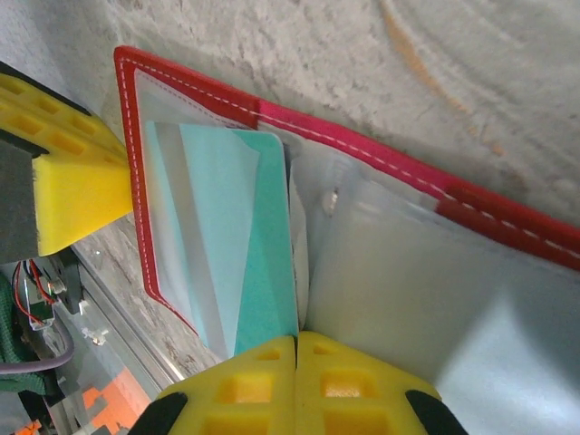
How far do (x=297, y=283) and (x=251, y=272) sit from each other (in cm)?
1.6

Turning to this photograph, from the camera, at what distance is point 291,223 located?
0.084 m

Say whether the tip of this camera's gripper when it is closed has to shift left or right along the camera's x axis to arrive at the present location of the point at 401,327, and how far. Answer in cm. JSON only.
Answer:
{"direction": "right", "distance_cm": 2.2}

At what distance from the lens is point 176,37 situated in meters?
0.096

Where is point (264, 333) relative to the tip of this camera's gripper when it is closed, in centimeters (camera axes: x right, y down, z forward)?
(-0.9, -0.1, 1.1)

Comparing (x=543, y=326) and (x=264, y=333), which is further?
(x=264, y=333)

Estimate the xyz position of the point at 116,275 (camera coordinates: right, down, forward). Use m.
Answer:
(-0.101, 0.034, 0.204)

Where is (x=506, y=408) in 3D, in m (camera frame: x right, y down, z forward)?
(0.040, 0.036, 0.065)

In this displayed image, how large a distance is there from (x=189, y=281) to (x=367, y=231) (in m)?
0.080

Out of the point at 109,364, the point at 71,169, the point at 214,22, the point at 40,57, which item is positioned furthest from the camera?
the point at 109,364

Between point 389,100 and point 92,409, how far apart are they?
56.5cm

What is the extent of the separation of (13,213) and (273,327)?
3.27 inches

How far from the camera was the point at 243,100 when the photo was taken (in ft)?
0.274

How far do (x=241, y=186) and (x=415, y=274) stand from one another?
46 mm

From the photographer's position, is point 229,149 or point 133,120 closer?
point 229,149

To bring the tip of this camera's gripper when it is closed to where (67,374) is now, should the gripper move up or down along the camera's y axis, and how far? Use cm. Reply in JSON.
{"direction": "down", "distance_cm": 19.7}

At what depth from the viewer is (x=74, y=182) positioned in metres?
0.110

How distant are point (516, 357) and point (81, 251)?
25.5 cm

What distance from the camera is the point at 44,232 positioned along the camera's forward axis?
0.110m

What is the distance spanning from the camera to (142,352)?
224 millimetres

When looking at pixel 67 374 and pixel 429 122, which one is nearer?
pixel 429 122

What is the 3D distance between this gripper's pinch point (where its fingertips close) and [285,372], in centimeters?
2.4

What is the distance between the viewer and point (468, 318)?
64mm

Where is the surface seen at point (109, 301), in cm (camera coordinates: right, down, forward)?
(-12.2, 5.6, 23.6)

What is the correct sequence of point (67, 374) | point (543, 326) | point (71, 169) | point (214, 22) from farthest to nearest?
point (67, 374) → point (71, 169) → point (214, 22) → point (543, 326)

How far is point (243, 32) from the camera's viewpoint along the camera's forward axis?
80mm

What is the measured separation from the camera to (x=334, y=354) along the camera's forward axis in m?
0.078
